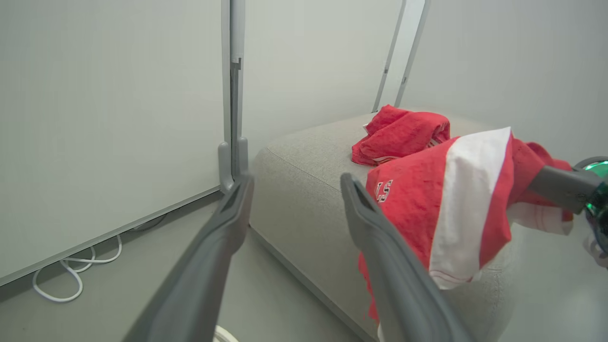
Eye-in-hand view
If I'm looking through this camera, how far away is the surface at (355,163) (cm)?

About 47.5 cm from the camera.

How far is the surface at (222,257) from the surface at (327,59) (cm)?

Close to 104.3 cm.

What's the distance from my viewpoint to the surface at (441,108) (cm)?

Somewhere near 126.3 cm.

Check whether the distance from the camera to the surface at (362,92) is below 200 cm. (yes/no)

yes

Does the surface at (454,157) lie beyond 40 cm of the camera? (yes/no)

no

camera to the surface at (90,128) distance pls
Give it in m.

Somewhere near 0.476 m.

